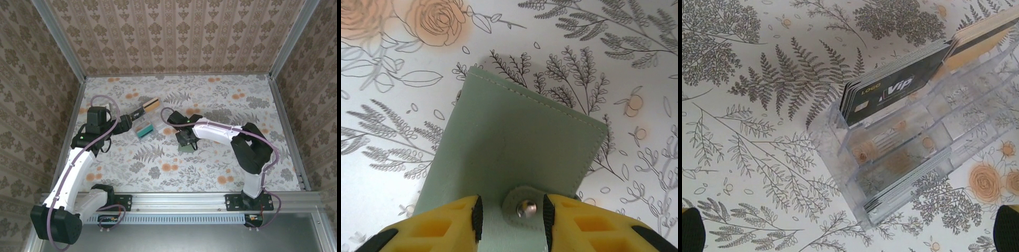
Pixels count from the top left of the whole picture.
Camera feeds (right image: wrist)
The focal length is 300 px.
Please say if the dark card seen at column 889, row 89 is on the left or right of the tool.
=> right
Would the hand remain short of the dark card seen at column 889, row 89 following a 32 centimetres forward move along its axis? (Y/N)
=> N
